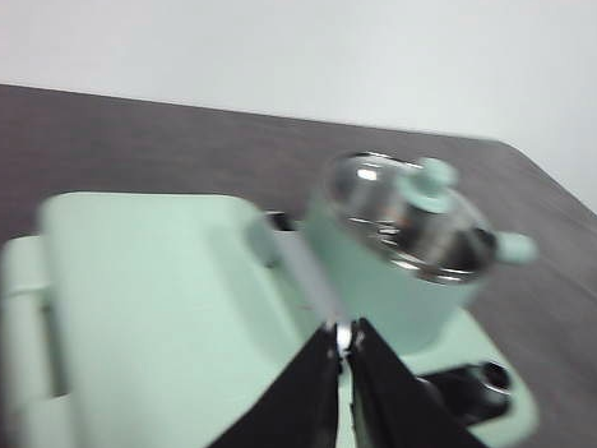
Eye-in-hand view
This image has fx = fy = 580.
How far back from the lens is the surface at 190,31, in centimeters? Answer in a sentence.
From the viewpoint of this photo, the surface at 190,31 is 73 cm away.
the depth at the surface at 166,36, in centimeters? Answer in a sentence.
From the viewpoint of this photo, the surface at 166,36 is 72 cm away.
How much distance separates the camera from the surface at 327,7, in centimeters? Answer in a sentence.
The camera sees the surface at 327,7 at a depth of 78 cm.
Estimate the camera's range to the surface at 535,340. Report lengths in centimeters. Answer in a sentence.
The surface at 535,340 is at a depth of 64 cm.
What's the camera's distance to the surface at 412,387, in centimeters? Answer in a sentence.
In camera coordinates, the surface at 412,387 has a depth of 9 cm.
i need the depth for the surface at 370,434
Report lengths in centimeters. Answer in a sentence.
The depth of the surface at 370,434 is 9 cm.
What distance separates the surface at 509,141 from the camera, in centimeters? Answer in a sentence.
The surface at 509,141 lies at roughly 115 cm from the camera.
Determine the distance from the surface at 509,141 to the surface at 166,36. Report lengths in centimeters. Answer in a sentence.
The actual distance between the surface at 509,141 and the surface at 166,36 is close to 73 cm.
